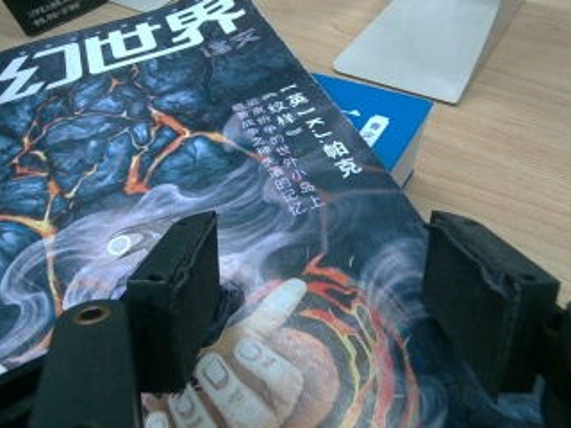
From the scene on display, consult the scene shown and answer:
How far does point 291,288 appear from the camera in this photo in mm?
104

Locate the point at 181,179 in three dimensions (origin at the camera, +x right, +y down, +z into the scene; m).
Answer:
(-0.035, -0.012, 0.132)

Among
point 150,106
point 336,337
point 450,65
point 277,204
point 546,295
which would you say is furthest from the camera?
point 450,65

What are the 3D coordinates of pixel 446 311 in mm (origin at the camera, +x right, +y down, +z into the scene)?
(34, 21, 82)

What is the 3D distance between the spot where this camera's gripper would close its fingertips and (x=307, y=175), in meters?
0.025

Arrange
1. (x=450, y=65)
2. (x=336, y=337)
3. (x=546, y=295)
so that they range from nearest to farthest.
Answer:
(x=546, y=295) → (x=336, y=337) → (x=450, y=65)

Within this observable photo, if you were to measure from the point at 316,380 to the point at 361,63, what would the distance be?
21.5cm

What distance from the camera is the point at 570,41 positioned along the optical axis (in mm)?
239

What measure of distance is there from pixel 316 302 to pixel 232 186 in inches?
1.94

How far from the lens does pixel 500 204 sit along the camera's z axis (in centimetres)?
17.4

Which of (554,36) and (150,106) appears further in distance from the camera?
(554,36)

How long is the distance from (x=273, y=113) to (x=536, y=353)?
0.116 metres

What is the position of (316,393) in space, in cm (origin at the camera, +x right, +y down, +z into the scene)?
(0.7, 4.1, 8.8)

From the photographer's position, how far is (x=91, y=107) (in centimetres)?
16.4

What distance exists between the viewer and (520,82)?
22.2cm

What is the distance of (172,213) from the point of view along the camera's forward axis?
0.123 meters

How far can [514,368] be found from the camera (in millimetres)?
64

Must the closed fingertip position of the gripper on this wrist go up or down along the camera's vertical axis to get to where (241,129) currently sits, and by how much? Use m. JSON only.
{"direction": "up", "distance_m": 0.038}

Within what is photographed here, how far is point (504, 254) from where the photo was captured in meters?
0.069

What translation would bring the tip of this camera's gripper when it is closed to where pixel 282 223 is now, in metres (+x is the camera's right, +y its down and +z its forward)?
(-0.011, -0.004, 0.005)

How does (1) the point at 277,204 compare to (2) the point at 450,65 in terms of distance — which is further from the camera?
(2) the point at 450,65

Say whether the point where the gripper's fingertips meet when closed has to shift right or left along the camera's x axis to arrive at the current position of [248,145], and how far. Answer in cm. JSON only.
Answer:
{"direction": "left", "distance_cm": 2.3}

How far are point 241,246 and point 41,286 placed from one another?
5.8cm

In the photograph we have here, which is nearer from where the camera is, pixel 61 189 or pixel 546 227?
pixel 61 189

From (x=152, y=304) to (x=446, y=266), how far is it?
57mm

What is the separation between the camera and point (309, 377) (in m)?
0.090

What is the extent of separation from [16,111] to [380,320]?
17.3 centimetres
